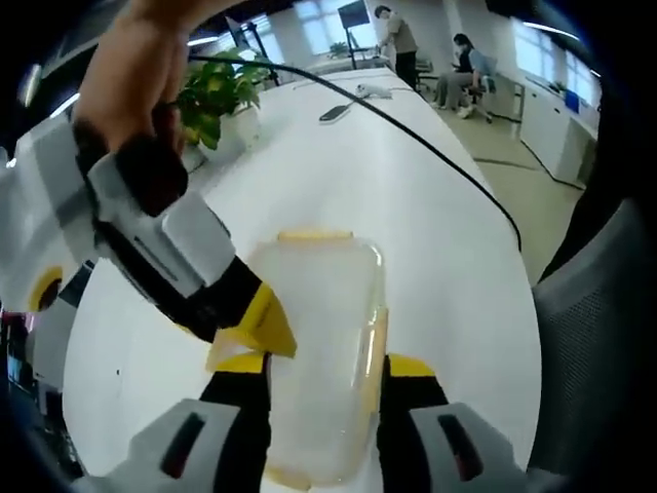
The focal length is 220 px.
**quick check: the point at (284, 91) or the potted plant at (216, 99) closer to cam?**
potted plant at (216, 99)

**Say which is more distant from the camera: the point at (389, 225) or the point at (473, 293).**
point at (389, 225)

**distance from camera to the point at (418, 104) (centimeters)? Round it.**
48

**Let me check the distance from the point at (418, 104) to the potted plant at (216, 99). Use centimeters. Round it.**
54

